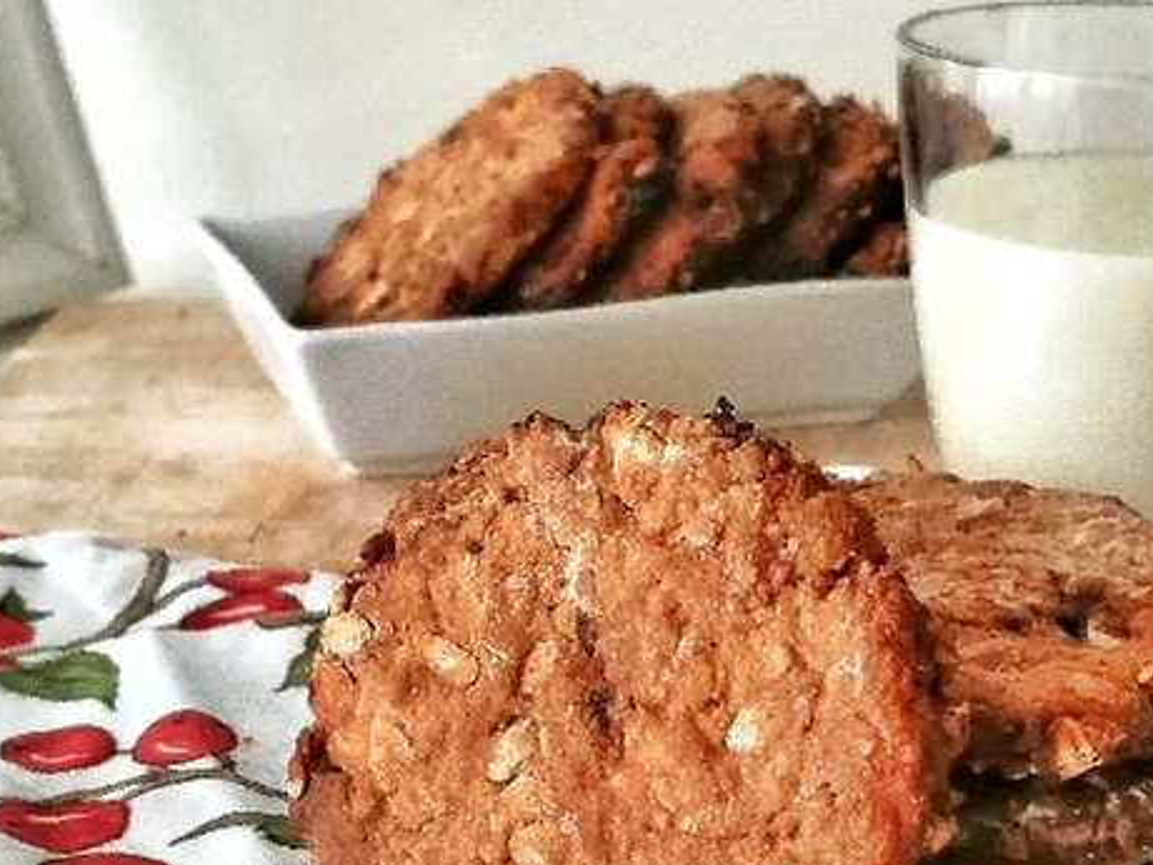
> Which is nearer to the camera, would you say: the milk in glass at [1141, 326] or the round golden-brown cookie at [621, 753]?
round golden-brown cookie
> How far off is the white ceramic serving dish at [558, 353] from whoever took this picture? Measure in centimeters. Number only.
52.0
